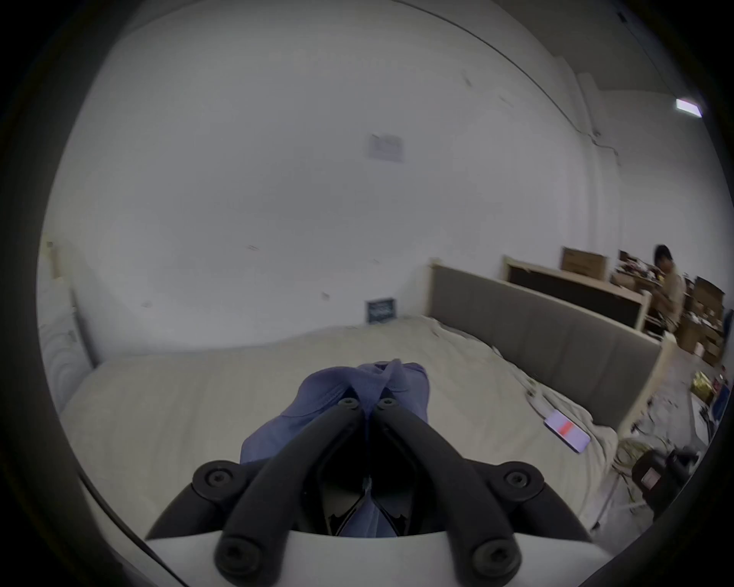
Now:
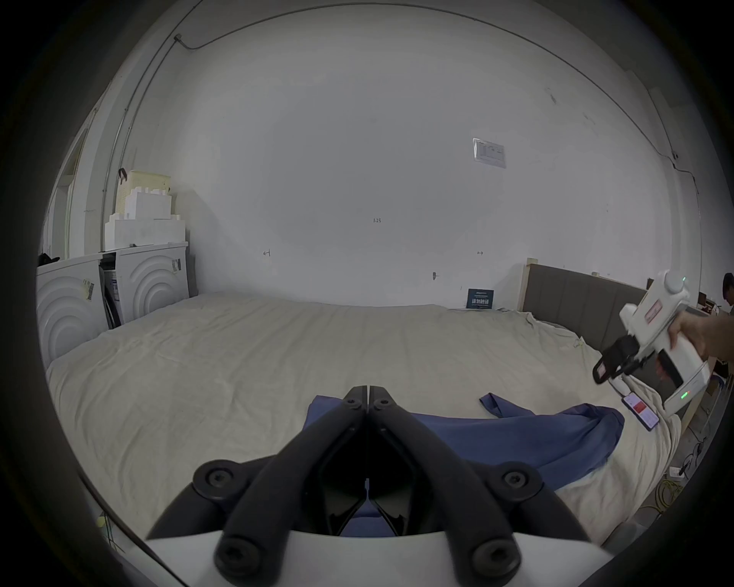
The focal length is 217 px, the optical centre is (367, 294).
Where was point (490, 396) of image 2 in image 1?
hidden
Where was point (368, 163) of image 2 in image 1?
[234, 180]
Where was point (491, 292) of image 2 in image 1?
[392, 301]
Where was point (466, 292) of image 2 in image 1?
[363, 306]
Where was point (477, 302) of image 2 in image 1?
[377, 313]
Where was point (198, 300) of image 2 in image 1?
[101, 377]
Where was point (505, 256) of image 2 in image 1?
[404, 260]
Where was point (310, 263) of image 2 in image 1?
[192, 309]
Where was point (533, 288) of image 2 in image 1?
[438, 291]
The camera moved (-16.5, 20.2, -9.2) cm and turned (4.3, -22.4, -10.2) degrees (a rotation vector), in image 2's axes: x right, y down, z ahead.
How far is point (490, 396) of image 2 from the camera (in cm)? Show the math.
Match in image 1: hidden, so can't triangulate
Depth by eye ≈ 41.4 cm
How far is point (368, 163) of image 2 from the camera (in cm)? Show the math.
Match in image 1: (234, 180)
Lens distortion: too large to triangulate
Depth by eye ≈ 105.5 cm
